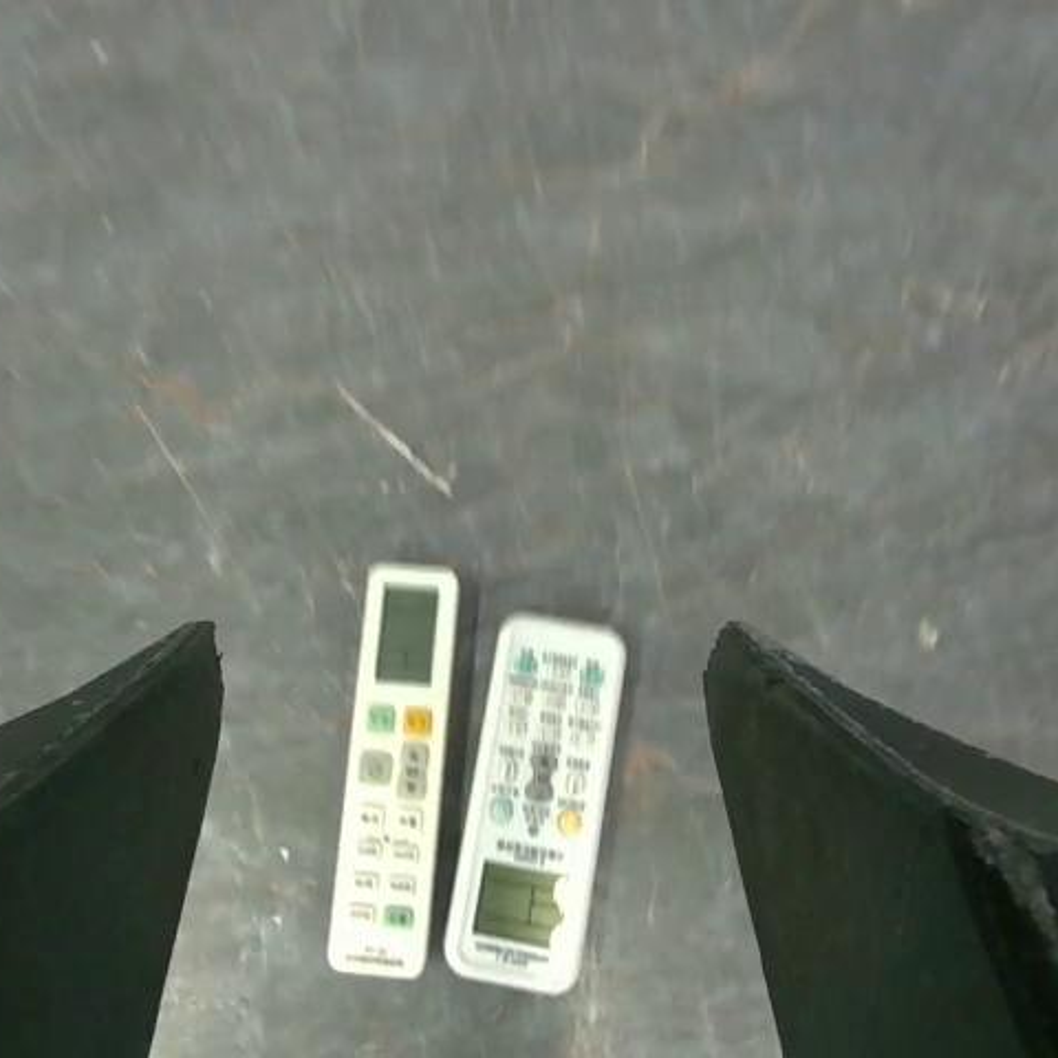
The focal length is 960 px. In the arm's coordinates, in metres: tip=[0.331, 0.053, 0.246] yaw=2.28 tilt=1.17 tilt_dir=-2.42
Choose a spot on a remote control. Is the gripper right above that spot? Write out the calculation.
Remote control: pixel (536, 805)
Going straight down, the gripper lands at: (491, 736)
Offset right in the image ~ 0.015 m
Offset up in the image ~ -0.025 m
Image right, in the arm's axes = (cos(yaw), sin(yaw)) = (cos(2.28), sin(2.28)) = (-0.651, 0.759)
Image up, in the arm's axes = (-sin(yaw), cos(yaw)) = (-0.759, -0.651)
Move = offset right * image right + offset up * image up = 0.015 * (-0.651, 0.759) + (-0.025) * (-0.759, -0.651) = (0.009, 0.028) m
Goal = tip + move = (0.331, 0.053) + (0.009, 0.028) = (0.340, 0.081) m
Distance to move = sqrt(0.009**2 + 0.028**2) = 0.029 m
Lined up (within 0.02 m)? 0.029 >= 0.02, so no
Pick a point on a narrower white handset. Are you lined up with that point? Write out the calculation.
Narrower white handset: pixel (400, 772)
Going straight down, the gripper lands at: (491, 736)
Offset right in the image ~ -0.034 m
Offset up in the image ~ -0.013 m
Image right, in the arm's axes = (cos(yaw), sin(yaw)) = (cos(2.28), sin(2.28)) = (-0.651, 0.759)
Image up, in the arm's axes = (-sin(yaw), cos(yaw)) = (-0.759, -0.651)
Move = offset right * image right + offset up * image up = -0.034 * (-0.651, 0.759) + (-0.013) * (-0.759, -0.651) = (0.032, -0.017) m
Goal = tip + move = (0.331, 0.053) + (0.032, -0.017) = (0.363, 0.036) m
Distance to move = sqrt(0.032**2 + (-0.017)**2) = 0.036 m
Lined up (within 0.02 m)? 0.036 >= 0.02, so no
